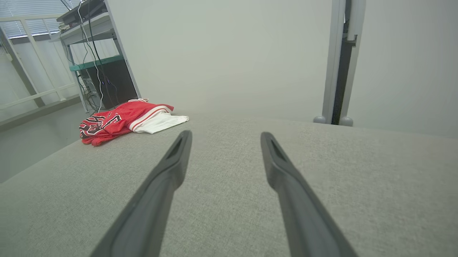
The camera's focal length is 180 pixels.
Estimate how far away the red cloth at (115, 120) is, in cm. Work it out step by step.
Real size ~ 19.3 cm
Edges: (80, 136), (155, 104)
Size in pixels = sqrt((155 - 80)**2 + (136 - 104)**2) = 82 px
Depth = focal length * real size / size in pixels = 180 * 19.3 / 82 = 42.4 cm
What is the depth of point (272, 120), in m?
0.400
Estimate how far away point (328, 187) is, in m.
0.203
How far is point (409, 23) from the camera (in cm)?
41.5
